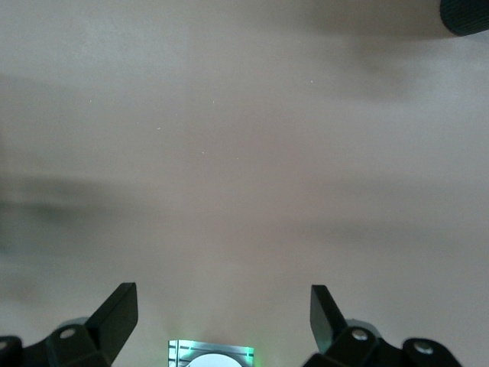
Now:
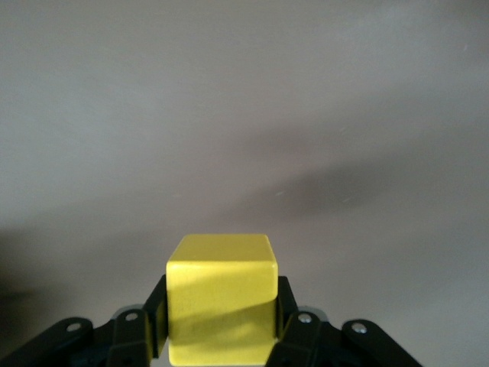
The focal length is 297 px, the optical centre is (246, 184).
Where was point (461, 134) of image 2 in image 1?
[293, 140]
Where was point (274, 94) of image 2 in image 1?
[174, 59]
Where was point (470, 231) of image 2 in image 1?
[281, 212]
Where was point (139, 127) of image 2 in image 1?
[79, 44]
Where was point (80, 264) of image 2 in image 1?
[10, 119]
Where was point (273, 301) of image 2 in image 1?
moved
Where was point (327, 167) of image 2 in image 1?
[194, 124]
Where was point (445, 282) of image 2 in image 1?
[254, 242]
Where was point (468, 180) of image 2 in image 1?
[289, 175]
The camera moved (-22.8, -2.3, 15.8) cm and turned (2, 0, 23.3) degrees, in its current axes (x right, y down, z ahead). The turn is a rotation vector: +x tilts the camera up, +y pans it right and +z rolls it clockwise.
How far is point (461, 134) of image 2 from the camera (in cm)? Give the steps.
Same point in image 1: (293, 140)
Lens distortion: small
Without the rotation = (293, 140) rotated by (-2, 0, -23.3) degrees = (274, 135)
Disparity in x = 274 − 461 = -187 px
Pixels from centre = 274 − 246 = 28 px
Depth = (focal length × move right − pixels from centre × move ahead) / disparity = (297 × (-22.8) − 28 × 15.8) / (-187) = (-6771.6 − 442.4) / (-187) = -7214 / (-187) = 38.6 cm
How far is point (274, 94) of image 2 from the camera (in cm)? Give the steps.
Same point in image 1: (174, 59)
Lens distortion: small
Without the rotation = (174, 59) rotated by (-2, 0, -23.3) degrees = (134, 109)
Disparity in x = 134 − 274 = -140 px
Pixels from centre = 134 − 246 = -112 px
Depth = (focal length × move right − pixels from centre × move ahead) / disparity = (297 × (-22.8) − (-112) × 15.8) / (-140) = (-6771.6 − (-1769.6)) / (-140) = -5002 / (-140) = 35.7 cm
